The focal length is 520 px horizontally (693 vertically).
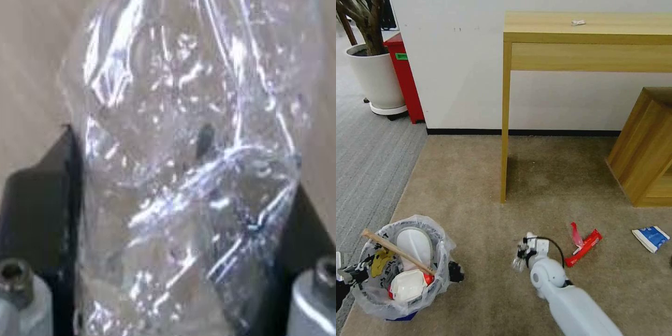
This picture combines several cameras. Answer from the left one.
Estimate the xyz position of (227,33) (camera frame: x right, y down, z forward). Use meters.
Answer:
(0.012, -0.022, 0.116)

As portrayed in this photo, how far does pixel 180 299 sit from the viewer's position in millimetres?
110

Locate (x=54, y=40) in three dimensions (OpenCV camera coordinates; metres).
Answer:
(-0.068, -0.057, 0.301)

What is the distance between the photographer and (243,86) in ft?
0.374

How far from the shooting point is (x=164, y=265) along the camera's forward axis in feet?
0.364

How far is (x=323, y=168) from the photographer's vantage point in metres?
0.262

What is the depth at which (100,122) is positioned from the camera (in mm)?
117

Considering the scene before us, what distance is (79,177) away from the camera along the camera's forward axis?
0.386 ft

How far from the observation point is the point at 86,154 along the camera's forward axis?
4.65 inches

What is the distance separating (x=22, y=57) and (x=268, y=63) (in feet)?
0.712

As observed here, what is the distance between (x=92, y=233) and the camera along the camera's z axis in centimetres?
11.6

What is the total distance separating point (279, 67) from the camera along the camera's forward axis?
11.6cm

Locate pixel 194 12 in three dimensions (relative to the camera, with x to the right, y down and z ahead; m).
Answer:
(0.005, -0.026, 0.117)

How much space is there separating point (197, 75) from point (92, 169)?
0.091 ft
